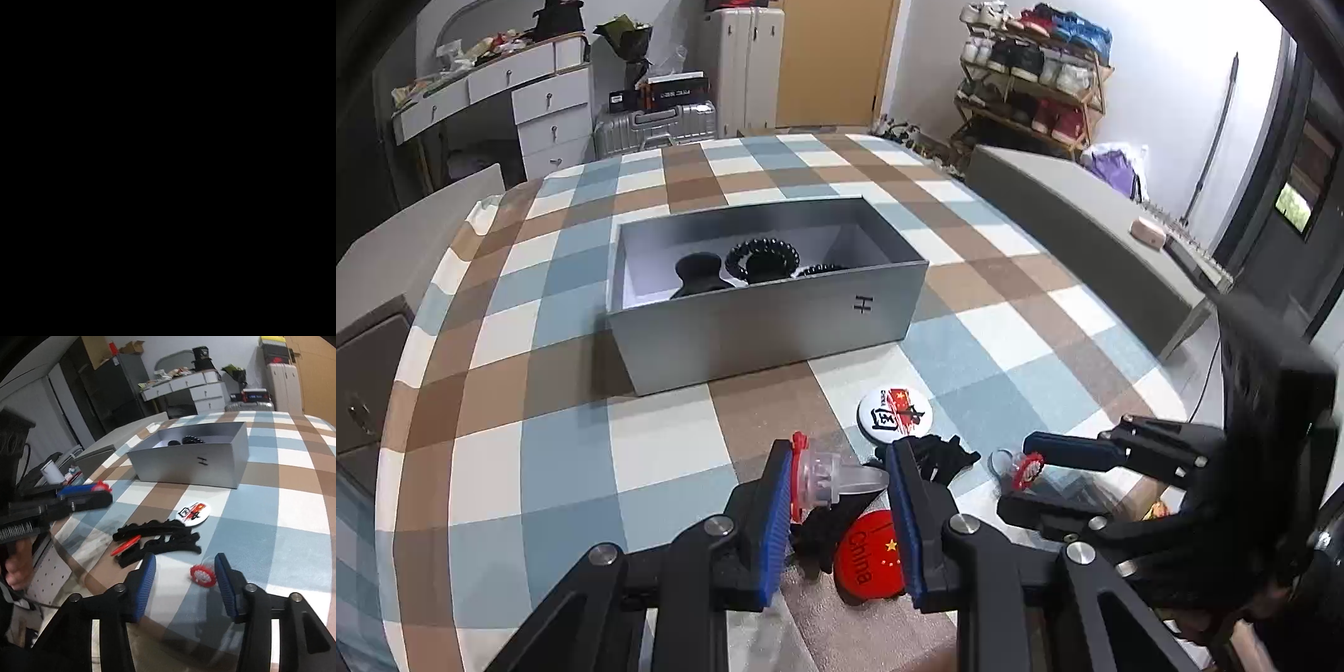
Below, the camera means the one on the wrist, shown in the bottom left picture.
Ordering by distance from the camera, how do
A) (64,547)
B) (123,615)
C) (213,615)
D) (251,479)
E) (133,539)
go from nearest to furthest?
1. (123,615)
2. (213,615)
3. (133,539)
4. (251,479)
5. (64,547)

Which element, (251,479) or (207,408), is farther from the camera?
(207,408)

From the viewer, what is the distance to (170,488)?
24.4 cm

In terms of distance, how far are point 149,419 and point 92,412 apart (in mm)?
2235

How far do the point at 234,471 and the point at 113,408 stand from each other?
93.47 inches

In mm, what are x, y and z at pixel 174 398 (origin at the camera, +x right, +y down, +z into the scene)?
(45, -1492, 1879)

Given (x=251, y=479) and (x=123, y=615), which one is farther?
(x=251, y=479)

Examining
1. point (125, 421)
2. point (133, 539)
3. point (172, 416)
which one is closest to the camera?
point (133, 539)

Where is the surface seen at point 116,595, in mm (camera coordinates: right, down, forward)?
(-28, 47, 70)

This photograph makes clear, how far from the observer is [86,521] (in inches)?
10.67

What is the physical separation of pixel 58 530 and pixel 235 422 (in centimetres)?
41.4

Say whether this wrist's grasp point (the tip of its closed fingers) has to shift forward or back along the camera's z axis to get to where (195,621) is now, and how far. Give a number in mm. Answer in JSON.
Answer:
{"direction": "back", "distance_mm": 27}

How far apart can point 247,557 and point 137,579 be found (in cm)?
9.6

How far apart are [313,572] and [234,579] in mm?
85

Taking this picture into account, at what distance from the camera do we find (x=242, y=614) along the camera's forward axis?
55mm

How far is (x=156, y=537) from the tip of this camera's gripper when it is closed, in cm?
6.3

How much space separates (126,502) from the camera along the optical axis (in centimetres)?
26.4

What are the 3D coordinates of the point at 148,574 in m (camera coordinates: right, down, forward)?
(-0.014, 0.046, 0.098)

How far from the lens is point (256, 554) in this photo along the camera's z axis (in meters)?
0.12

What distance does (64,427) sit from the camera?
2.49 meters

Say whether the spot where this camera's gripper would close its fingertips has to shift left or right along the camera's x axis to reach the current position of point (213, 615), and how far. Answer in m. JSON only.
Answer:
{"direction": "right", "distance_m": 0.018}

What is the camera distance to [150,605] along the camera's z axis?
4.80 inches

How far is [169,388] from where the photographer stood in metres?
1.46

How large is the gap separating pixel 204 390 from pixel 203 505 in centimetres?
170.7

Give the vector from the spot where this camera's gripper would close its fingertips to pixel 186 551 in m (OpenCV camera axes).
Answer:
(0.003, 0.001, 0.027)

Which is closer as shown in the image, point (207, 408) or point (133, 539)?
point (133, 539)

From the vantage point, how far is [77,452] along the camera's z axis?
155.3 centimetres
